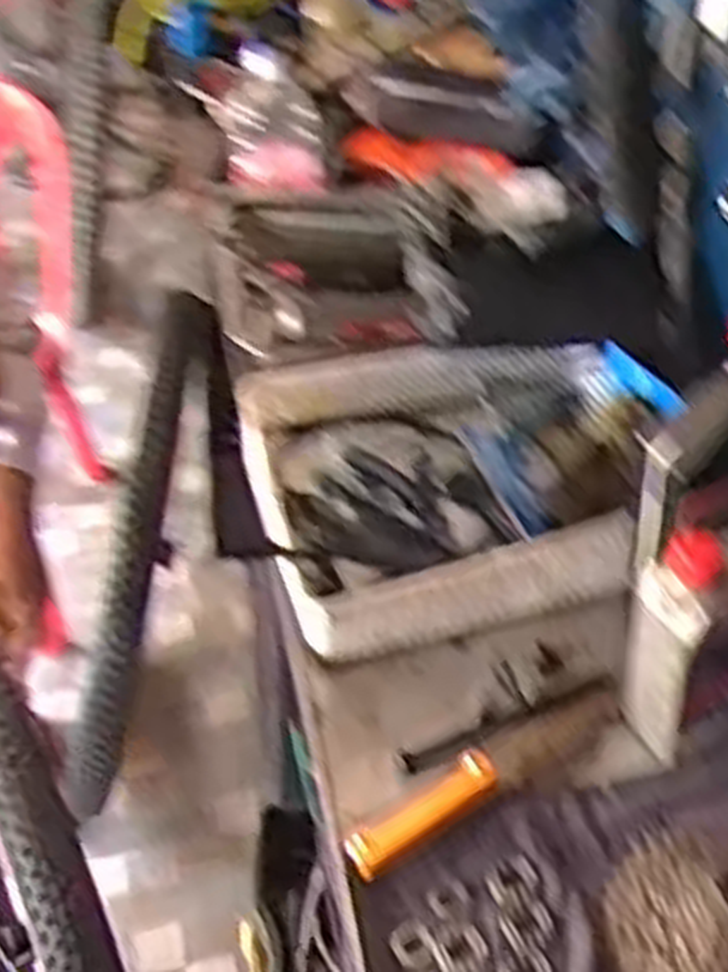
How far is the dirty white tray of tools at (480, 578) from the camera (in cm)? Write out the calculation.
Edge pixels: (239, 432), (594, 354)
Actual span: about 29.5 cm
Span in the image = sqrt((594 - 239)^2 + (432 - 354)^2) = 363 px
Focal length: about 1250 px
Distance = focal length * actual span / span in the image = 1250 * 29.5 / 363 = 101.6 cm
